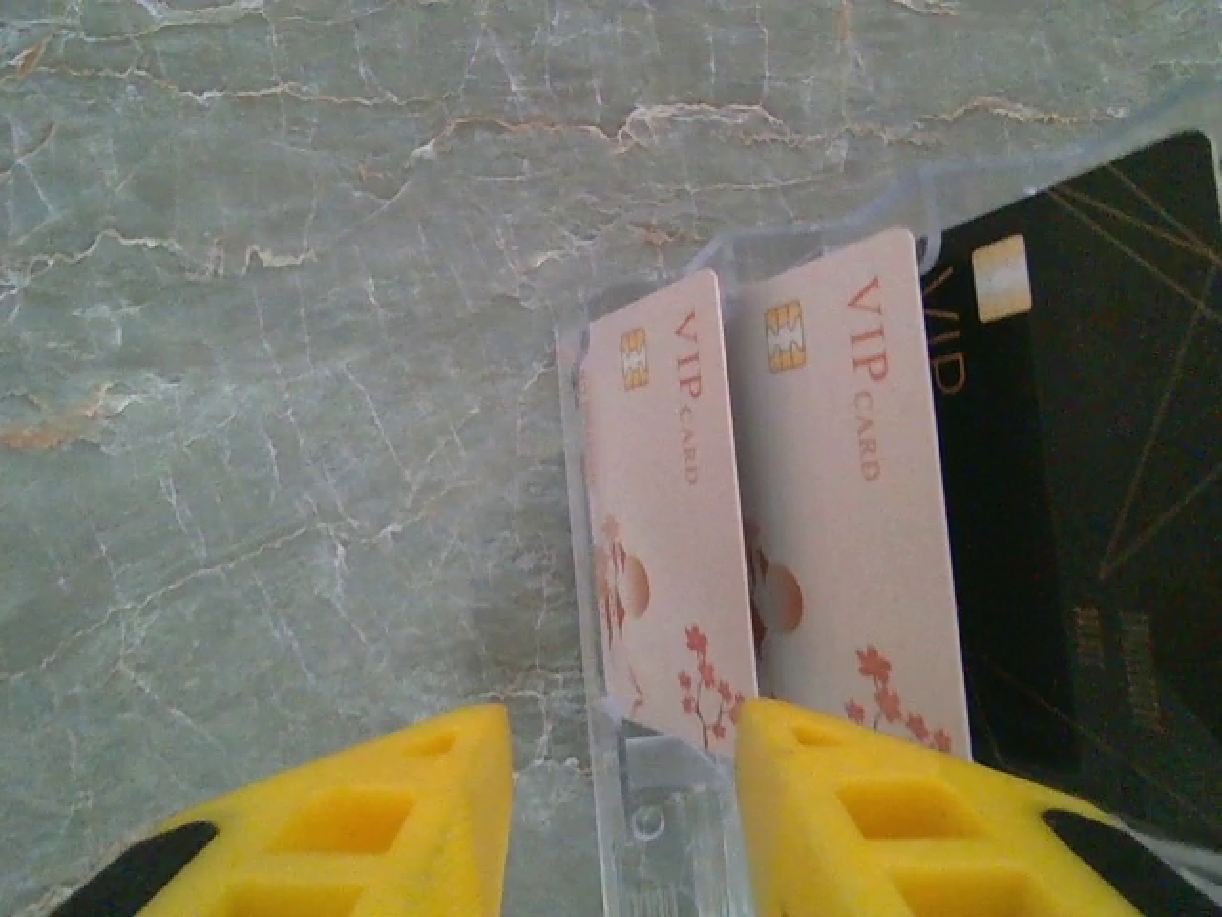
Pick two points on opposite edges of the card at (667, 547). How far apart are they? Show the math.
True size ≈ 8.3 cm
Opposite edges: (645, 298), (684, 737)
Size in the image = √((684 − 645)² + (737 − 298)²) = 441 px
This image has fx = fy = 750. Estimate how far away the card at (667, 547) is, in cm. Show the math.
Depth = focal length × true size ÷ size in the image = 750 × 8.3 ÷ 441 = 14.1 cm
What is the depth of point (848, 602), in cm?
11.7
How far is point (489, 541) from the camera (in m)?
0.172
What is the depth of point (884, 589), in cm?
11.0
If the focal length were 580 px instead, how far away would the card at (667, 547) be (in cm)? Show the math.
Depth = focal length × true size ÷ size in the image = 580 × 8.3 ÷ 441 = 10.9 cm
